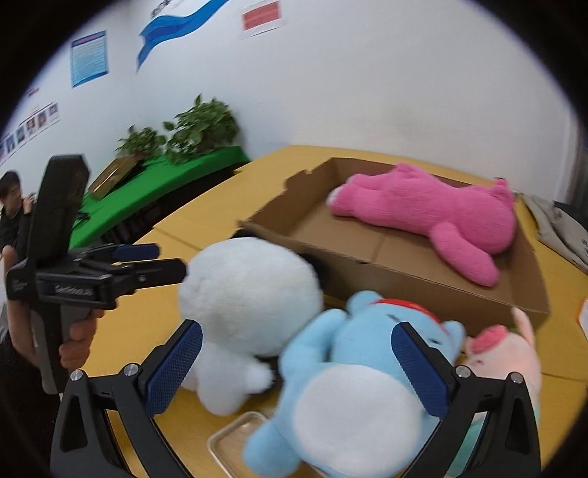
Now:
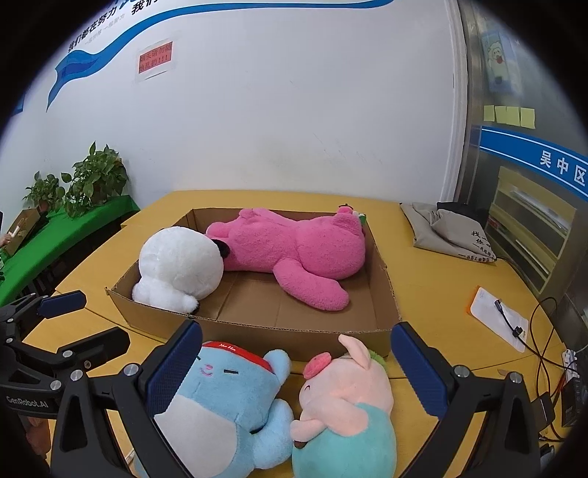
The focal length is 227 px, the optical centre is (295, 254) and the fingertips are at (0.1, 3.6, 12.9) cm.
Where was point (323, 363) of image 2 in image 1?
[501, 335]
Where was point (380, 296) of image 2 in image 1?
[524, 280]
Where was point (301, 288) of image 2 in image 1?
[459, 255]
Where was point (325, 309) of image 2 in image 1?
[478, 283]
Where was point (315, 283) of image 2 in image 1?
[472, 253]
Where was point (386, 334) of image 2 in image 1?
[540, 317]
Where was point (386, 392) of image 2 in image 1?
[538, 375]
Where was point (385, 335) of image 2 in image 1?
[538, 318]
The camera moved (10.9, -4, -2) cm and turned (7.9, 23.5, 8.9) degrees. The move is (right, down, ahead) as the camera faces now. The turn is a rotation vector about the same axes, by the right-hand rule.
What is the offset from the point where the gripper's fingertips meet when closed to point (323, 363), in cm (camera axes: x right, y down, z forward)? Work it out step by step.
In image 1: (501, 335)
Lens distortion: too large to triangulate
Estimated depth ≈ 21.5 cm
Right of the camera ≈ 2.9 cm
Down from the camera ≈ 11.2 cm
Offset = (right, down, depth) - fingertips = (2.9, 11.2, 21.5) - (0.1, 3.6, 12.9) = (2.8, 7.6, 8.6) cm
If I closed now, would that point be between the fingertips? no
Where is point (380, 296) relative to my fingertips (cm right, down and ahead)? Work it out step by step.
In image 1: (524, 280)
Lens distortion: too large to triangulate
Estimated depth ≈ 35.3 cm
Right of the camera ≈ 14.1 cm
Down from the camera ≈ 6.9 cm
Offset = (right, down, depth) - fingertips = (14.1, 6.9, 35.3) - (0.1, 3.6, 12.9) = (14.0, 3.3, 22.4) cm
If I closed now, would that point be between the fingertips? no
